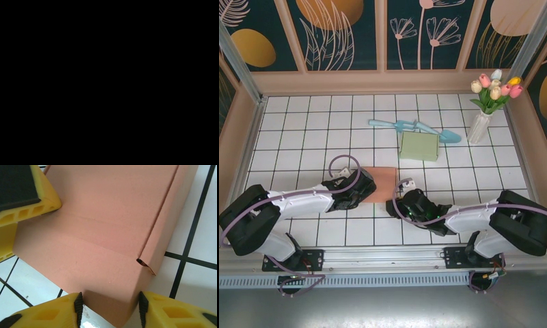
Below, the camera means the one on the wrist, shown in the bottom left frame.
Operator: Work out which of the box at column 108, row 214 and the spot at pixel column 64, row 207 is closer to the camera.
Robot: the box at column 108, row 214
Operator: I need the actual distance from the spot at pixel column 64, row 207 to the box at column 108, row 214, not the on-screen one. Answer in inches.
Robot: about 1.9 in
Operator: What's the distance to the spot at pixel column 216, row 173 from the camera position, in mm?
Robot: about 117 mm
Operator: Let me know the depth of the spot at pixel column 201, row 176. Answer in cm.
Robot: about 12.2 cm
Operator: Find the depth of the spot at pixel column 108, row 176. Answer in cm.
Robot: about 11.3 cm
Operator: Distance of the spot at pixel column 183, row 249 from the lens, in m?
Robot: about 0.109 m
